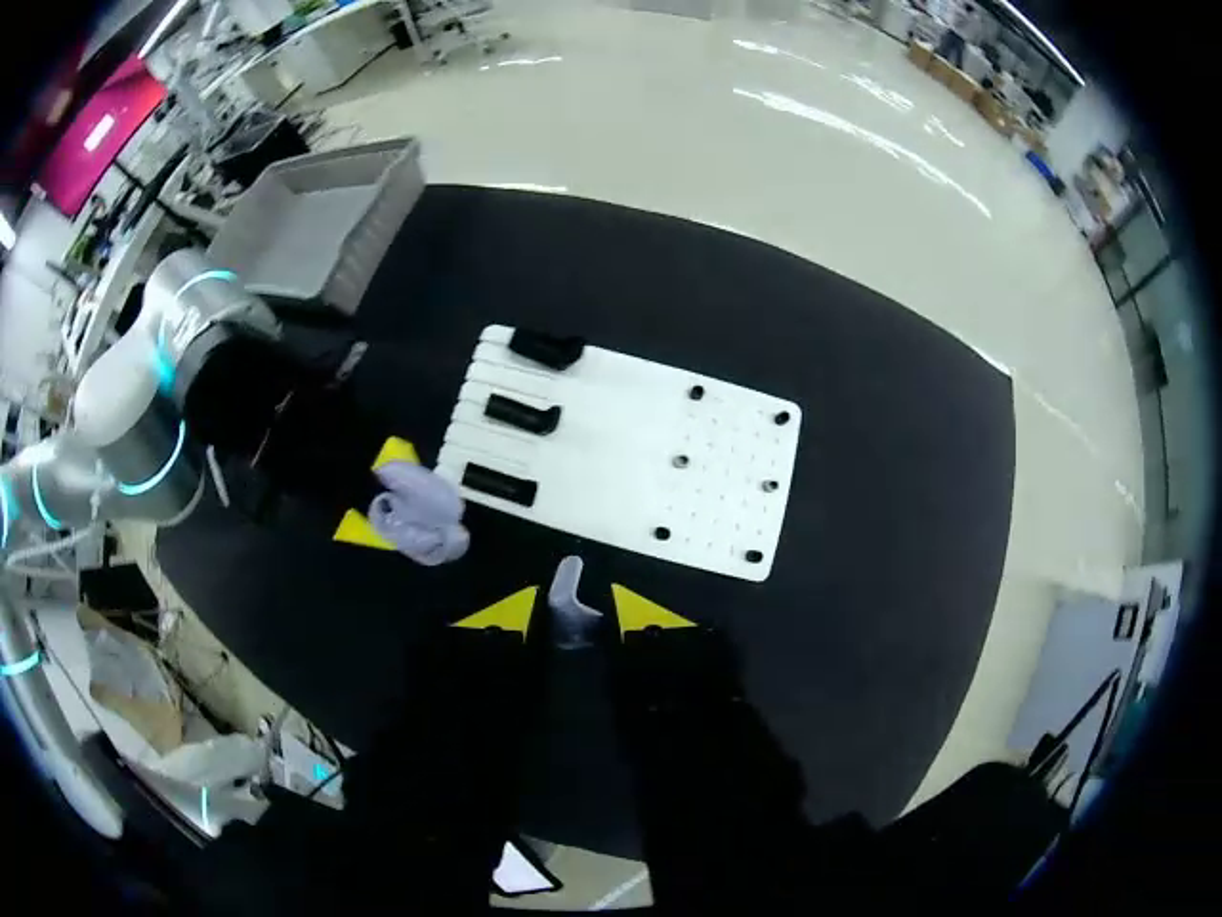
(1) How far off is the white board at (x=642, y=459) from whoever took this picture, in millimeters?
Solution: 326
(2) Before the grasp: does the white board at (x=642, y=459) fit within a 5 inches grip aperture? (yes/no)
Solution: no
